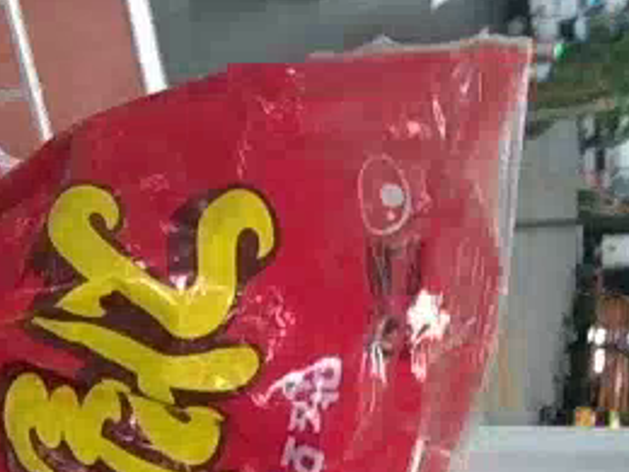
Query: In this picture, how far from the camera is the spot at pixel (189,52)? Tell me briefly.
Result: The camera sees the spot at pixel (189,52) at a depth of 2.742 meters.
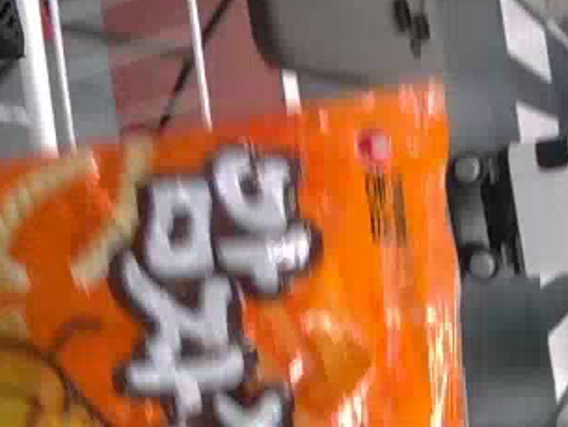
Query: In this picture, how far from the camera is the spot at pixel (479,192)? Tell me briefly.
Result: The camera sees the spot at pixel (479,192) at a depth of 3.923 meters.
